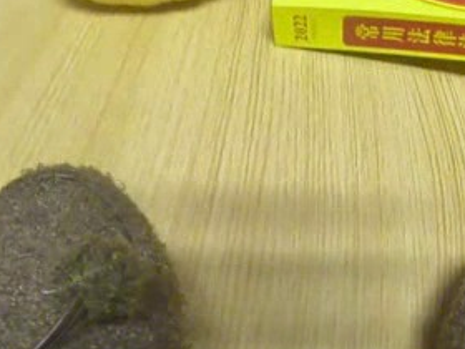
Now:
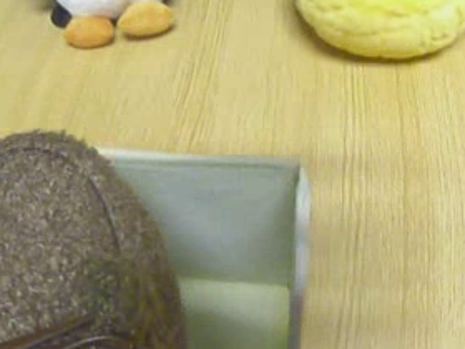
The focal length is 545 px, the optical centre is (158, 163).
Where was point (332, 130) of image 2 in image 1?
[46, 75]
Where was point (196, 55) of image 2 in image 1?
out of view
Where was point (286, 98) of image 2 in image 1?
[13, 45]
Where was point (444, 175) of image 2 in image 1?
[148, 116]
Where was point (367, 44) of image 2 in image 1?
out of view
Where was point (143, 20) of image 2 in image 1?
out of view
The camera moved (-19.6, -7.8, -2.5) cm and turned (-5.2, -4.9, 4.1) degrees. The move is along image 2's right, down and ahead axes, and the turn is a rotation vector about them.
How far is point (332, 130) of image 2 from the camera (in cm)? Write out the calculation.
In image 1: (46, 75)
Lens distortion: too large to triangulate
Depth ~ 41.6 cm
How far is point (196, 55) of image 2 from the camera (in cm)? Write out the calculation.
In image 1: out of view, so can't triangulate
Depth ~ 48.8 cm
